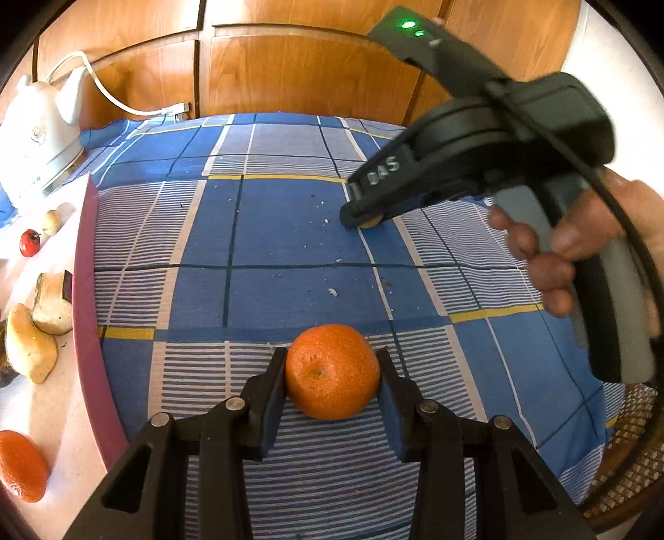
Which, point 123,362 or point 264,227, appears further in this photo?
point 264,227

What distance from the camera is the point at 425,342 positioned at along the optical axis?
5.63 inches

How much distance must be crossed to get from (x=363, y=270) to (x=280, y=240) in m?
0.060

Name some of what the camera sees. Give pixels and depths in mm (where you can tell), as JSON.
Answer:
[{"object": "white kettle", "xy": [37, 137]}, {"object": "blue checked cloth", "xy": [290, 232], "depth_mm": 177}]

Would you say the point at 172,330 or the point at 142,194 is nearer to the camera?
the point at 172,330

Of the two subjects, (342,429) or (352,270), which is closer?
(342,429)

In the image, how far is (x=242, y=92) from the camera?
307 mm

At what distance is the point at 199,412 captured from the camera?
0.095 metres

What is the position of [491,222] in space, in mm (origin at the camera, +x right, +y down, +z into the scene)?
(78, -32, 103)

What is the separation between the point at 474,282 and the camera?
18.4 cm

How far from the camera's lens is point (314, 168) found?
238 millimetres

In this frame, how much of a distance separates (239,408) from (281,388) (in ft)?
0.077

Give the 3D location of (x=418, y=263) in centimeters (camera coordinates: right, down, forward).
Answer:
(6.7, -2.0, 18.4)

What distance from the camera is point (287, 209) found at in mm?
192

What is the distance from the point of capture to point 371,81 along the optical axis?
1.078 feet

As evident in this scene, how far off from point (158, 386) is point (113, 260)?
0.331 ft

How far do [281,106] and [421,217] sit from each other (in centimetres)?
31.9

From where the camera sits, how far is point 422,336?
0.145m
